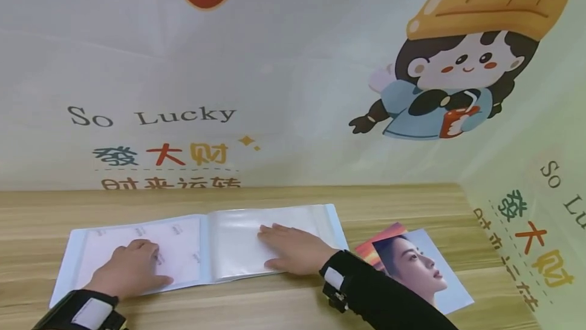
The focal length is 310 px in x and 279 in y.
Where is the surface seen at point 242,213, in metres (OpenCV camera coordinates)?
(-0.095, 0.104, 0.601)

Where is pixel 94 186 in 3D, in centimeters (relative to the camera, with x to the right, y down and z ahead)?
(-36.7, 4.8, 63.2)

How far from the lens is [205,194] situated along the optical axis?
2.146 feet

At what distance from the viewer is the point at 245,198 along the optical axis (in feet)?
2.147

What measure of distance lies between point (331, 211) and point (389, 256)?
15.0cm

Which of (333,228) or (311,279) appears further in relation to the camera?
(333,228)

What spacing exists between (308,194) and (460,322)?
1.281 feet

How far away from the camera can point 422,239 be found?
1.995ft

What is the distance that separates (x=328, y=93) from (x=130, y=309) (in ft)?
1.549

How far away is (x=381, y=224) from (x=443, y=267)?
150 mm

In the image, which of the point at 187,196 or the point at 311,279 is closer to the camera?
the point at 311,279

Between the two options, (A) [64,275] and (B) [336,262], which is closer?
(B) [336,262]

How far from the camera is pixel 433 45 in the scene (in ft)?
1.327

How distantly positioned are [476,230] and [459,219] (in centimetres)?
4.4

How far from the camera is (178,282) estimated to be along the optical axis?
519 mm

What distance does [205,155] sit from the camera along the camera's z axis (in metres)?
0.581

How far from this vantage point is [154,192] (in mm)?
648

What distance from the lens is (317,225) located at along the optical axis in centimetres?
60.7

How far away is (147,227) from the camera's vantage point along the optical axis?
58.6cm

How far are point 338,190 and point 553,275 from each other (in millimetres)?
425

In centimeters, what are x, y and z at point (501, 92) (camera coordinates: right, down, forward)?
(35.6, -13.8, 50.4)

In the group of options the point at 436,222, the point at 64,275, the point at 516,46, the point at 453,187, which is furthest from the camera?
the point at 453,187

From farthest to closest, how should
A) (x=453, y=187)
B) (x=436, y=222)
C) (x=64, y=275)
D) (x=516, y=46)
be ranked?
1. (x=453, y=187)
2. (x=436, y=222)
3. (x=64, y=275)
4. (x=516, y=46)
